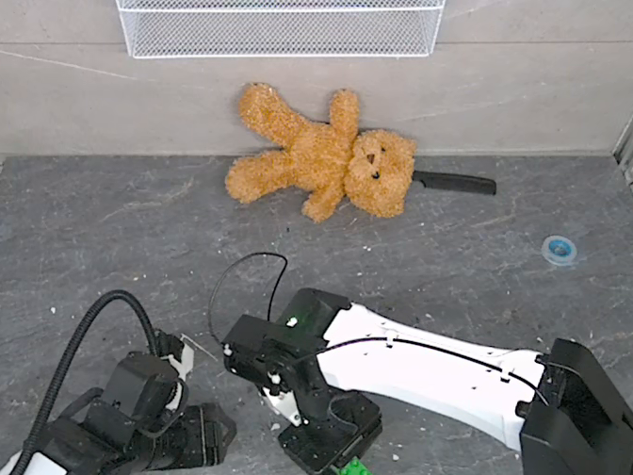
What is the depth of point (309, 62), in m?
1.114
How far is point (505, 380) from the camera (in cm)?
51.5
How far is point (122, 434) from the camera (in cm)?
65.1
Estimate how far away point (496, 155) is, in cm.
124.7
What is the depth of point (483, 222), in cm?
114.2
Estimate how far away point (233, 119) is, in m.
1.177
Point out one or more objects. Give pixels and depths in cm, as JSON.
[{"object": "blue tape roll", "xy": [558, 250], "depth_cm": 110.1}, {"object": "black comb", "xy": [483, 185], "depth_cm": 119.9}, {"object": "brown teddy bear", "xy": [336, 165], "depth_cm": 113.6}]
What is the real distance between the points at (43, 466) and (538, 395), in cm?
40.4
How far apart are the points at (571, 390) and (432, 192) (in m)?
0.671
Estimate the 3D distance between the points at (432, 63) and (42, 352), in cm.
75.9
